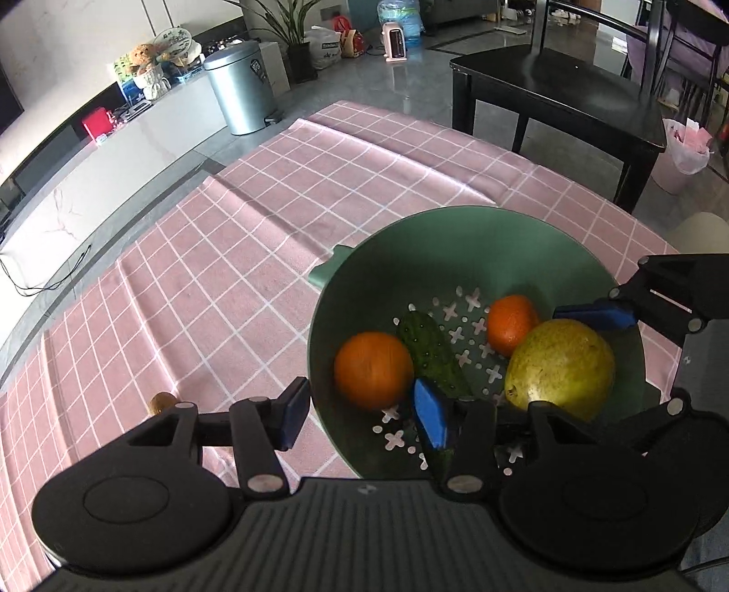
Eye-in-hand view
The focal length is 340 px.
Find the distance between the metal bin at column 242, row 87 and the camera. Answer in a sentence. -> The z-distance from the camera to the metal bin at column 242, row 87 is 113.5 cm.
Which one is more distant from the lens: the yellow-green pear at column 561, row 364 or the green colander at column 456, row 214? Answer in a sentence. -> In this photo, of the yellow-green pear at column 561, row 364 and the green colander at column 456, row 214, the more distant one is the green colander.
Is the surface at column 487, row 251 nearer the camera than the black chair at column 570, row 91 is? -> yep
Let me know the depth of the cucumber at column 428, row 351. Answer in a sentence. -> In this image, the depth of the cucumber at column 428, row 351 is roughly 21.0 cm.
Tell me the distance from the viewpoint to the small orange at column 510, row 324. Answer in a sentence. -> The small orange at column 510, row 324 appears at a camera distance of 21.7 cm.
